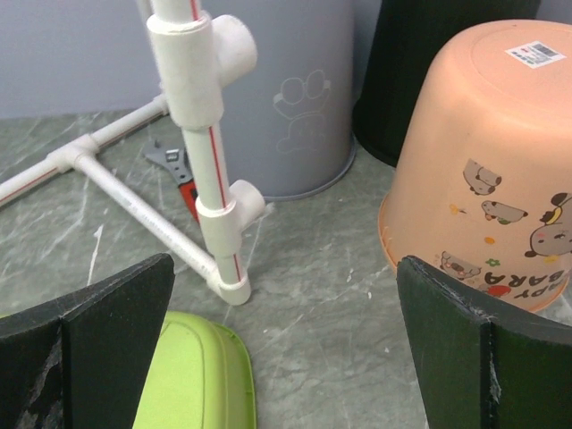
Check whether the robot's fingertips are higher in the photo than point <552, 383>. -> Yes.
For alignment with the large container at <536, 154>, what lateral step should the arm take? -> Roughly 178 mm right.
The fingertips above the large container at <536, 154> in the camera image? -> No.
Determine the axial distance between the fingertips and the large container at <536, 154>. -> About 133 mm along the axis.
